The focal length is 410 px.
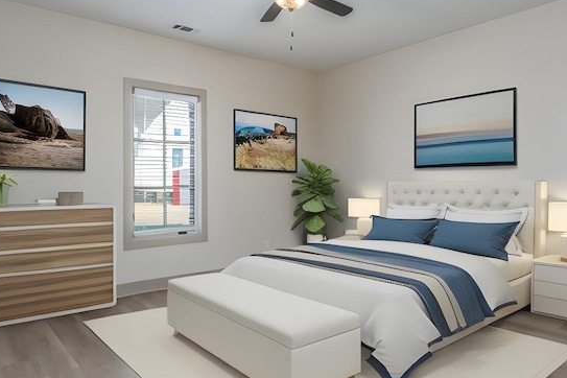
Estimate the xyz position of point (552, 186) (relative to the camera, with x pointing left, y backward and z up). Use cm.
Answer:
(-255, -386, 2)

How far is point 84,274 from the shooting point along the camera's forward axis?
3.78 metres

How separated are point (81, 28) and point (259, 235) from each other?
316 centimetres

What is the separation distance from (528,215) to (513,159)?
0.62 m

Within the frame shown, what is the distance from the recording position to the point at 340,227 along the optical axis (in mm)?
5939

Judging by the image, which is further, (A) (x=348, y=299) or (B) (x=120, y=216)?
(B) (x=120, y=216)

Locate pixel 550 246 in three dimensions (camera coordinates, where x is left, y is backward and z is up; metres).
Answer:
(-2.56, -3.90, -0.55)

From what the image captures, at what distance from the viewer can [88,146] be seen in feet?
13.7

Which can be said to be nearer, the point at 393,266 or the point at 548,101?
the point at 393,266

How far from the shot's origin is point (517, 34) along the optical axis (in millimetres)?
4083

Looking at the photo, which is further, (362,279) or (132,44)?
(132,44)

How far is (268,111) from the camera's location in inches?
224

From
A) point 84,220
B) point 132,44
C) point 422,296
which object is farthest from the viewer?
point 132,44

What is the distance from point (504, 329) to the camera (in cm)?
327

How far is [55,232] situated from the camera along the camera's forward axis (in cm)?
362

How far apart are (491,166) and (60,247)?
430 centimetres

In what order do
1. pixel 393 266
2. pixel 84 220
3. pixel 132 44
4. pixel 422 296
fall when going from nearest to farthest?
pixel 422 296, pixel 393 266, pixel 84 220, pixel 132 44

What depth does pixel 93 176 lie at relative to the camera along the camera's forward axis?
423cm

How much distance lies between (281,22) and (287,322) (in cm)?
323

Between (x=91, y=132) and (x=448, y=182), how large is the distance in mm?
3862

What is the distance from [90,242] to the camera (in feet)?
12.5

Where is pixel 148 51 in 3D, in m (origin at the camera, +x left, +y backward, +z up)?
(1.51, -4.61, 1.54)

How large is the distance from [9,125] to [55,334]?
1939 millimetres
